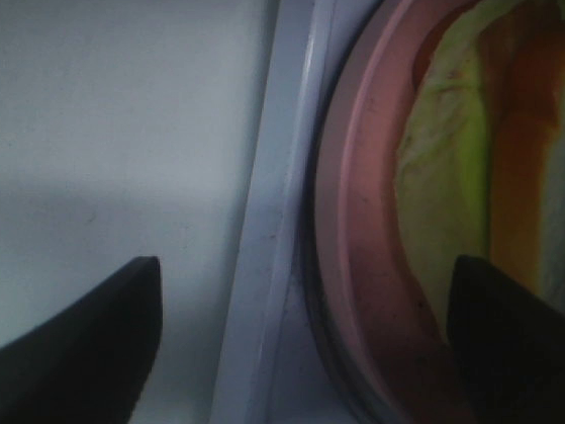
1. Were the sandwich seen at (551, 161) moved across to the gripper's other side, would it appear left of the gripper in the image?
yes
2. Relative to the sandwich seen at (551, 161), is steering to the right a move toward or away from it?
toward
